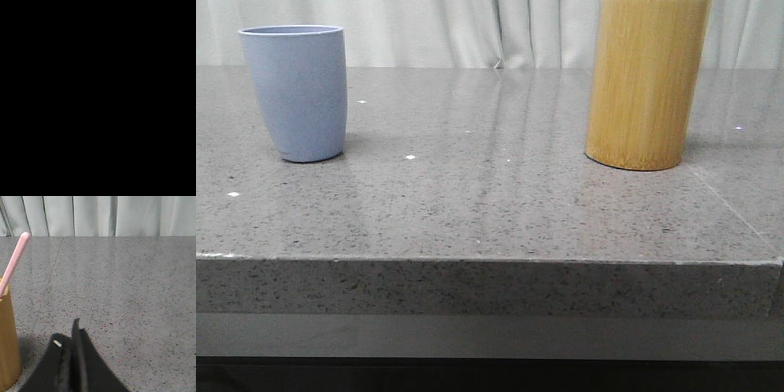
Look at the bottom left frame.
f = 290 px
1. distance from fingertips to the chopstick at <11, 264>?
18.7 cm
